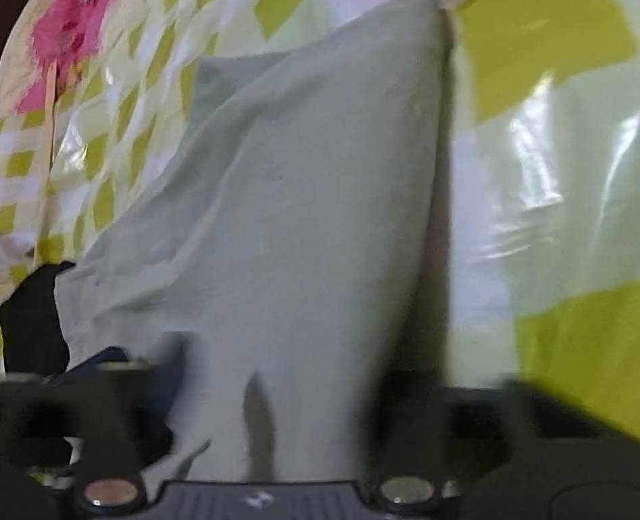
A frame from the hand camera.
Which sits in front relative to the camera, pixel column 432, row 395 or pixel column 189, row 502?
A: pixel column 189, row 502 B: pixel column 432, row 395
A: pixel column 189, row 502
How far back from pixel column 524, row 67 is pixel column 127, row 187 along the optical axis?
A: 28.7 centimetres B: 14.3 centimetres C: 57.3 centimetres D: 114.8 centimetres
A: 28.7 centimetres
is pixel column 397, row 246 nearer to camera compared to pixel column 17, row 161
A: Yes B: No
A: Yes
